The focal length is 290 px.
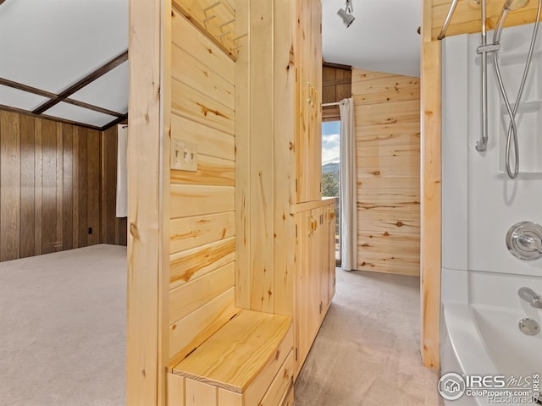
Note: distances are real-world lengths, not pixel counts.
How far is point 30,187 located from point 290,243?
4864 mm

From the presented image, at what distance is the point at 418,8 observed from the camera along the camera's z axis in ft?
7.48

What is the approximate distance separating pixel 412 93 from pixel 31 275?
16.6ft

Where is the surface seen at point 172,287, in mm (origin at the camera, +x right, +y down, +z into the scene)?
(-353, 302, 1032)

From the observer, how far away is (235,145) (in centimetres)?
146

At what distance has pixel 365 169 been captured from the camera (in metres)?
3.70

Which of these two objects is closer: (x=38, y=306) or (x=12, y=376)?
(x=12, y=376)

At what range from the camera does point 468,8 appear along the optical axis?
1.53 m

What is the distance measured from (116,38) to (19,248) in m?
3.37

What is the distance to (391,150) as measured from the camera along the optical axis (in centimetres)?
355

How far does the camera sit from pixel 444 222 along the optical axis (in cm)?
158

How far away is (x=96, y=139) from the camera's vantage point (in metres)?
5.48

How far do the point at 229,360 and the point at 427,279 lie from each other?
1194mm

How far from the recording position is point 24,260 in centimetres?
417

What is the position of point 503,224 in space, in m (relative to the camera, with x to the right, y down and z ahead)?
(1.20, 0.11, 1.49)

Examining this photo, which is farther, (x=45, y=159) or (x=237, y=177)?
(x=45, y=159)

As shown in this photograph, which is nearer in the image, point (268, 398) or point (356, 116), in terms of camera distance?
point (268, 398)

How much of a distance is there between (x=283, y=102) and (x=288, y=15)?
42cm

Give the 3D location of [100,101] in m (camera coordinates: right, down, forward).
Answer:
(-2.80, -1.68, 4.73)

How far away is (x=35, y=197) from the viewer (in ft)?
14.7

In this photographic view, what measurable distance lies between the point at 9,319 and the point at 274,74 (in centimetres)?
270

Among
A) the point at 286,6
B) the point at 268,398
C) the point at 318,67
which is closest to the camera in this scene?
the point at 268,398

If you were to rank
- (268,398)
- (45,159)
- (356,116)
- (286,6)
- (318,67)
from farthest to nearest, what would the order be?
(45,159)
(356,116)
(318,67)
(286,6)
(268,398)
